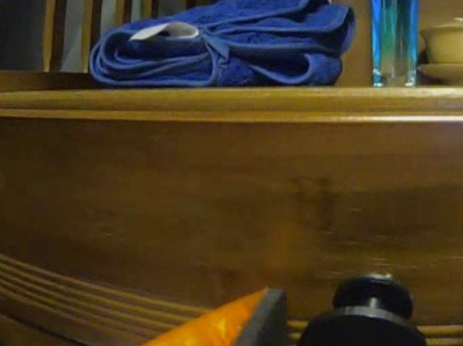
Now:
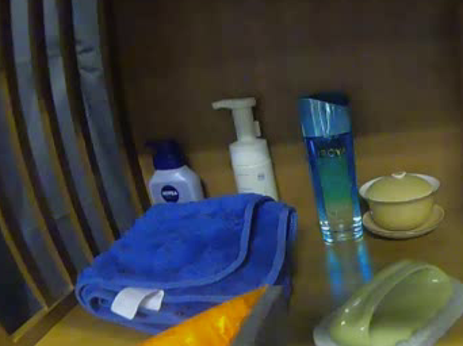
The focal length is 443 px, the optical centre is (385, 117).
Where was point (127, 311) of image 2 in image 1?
[150, 38]
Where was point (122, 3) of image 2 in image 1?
out of view
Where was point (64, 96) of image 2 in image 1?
out of view
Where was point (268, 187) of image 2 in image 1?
hidden
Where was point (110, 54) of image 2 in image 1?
out of view
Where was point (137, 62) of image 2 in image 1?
out of view
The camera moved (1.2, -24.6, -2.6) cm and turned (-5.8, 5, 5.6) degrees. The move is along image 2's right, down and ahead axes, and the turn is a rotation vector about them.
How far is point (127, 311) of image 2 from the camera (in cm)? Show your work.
Same point in image 1: (150, 38)
Lens distortion: too large to triangulate
Depth by eye ≈ 27.3 cm
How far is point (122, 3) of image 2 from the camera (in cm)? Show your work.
Same point in image 1: out of view, so can't triangulate
Depth by eye ≈ 47.8 cm
